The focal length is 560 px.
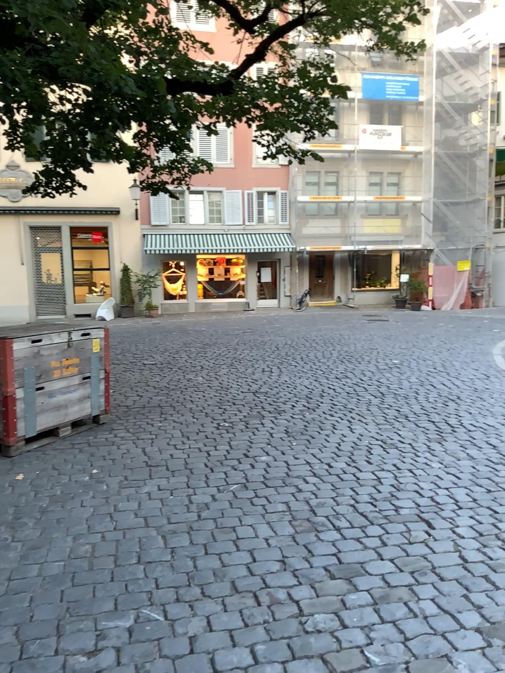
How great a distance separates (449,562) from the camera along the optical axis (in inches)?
108

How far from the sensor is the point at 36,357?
4660mm

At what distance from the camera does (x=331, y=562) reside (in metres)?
2.75

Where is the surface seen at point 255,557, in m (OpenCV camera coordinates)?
(0.02, 1.15, 2.81)

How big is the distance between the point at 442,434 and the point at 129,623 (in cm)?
342

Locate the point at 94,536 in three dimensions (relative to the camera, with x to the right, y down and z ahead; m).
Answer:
(-0.85, 1.13, 3.04)

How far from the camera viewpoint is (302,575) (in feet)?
8.63

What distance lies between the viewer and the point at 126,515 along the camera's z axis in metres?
3.30

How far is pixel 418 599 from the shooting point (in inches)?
96.1

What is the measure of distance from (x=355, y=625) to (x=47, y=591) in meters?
1.37

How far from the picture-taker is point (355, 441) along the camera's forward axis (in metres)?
4.74

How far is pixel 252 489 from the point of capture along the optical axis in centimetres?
372

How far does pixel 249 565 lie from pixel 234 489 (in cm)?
100

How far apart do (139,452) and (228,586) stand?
6.90 ft

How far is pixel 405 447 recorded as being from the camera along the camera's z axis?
15.0 ft

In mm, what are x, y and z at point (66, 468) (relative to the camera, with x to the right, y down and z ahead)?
(-1366, 1022, 4102)
